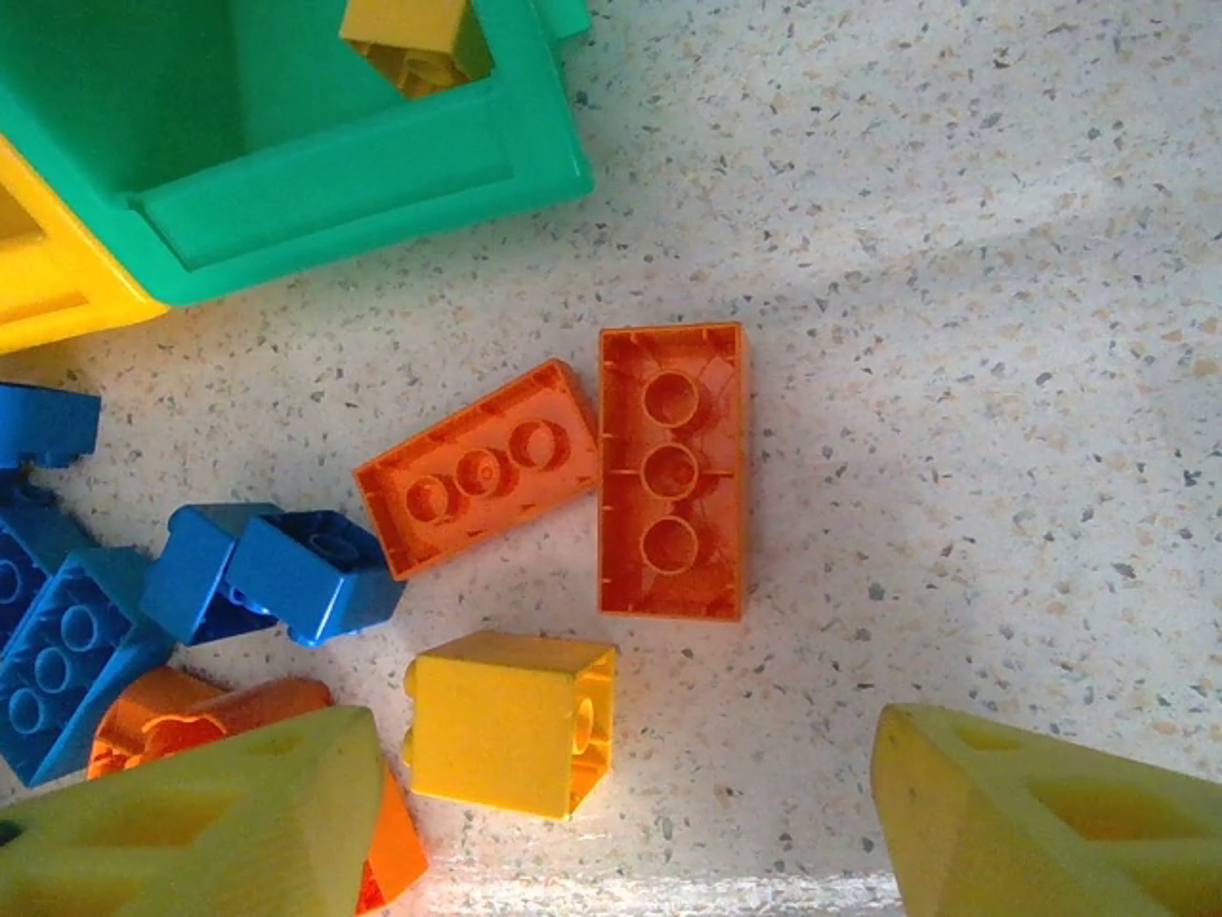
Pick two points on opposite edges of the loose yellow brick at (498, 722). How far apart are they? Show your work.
Real span ≈ 5.0 cm
Endpoints: (413, 714), (612, 734)
Span in the image = sqrt((612 - 413)^2 + (734 - 714)^2) = 200 px
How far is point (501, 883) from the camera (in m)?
0.195
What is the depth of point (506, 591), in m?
0.197
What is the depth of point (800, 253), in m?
0.178
